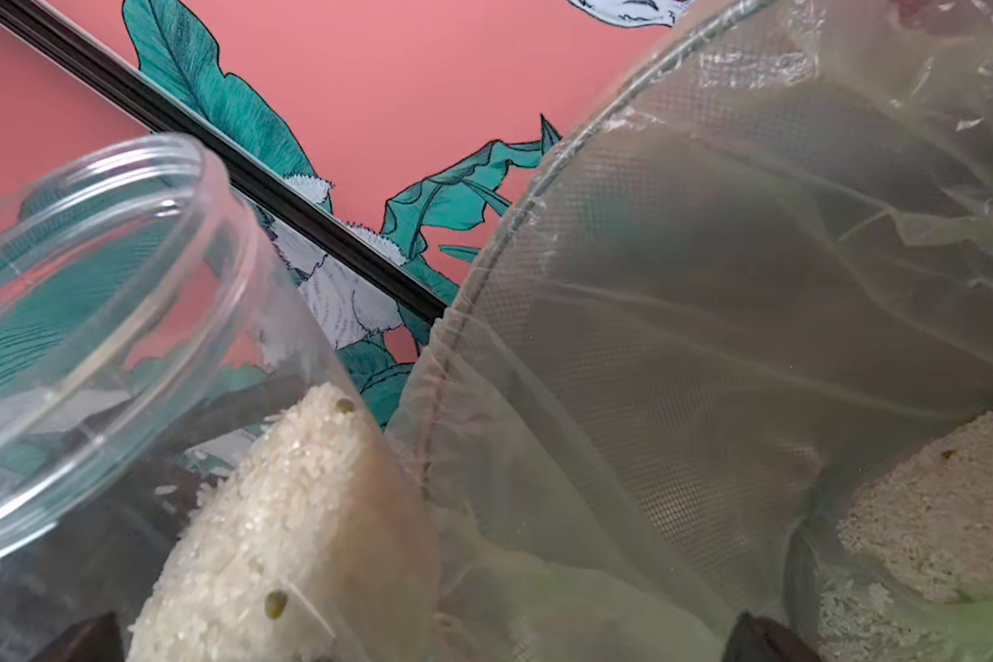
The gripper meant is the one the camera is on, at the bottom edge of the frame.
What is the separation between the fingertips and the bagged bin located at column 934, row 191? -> Roughly 26.9 centimetres.
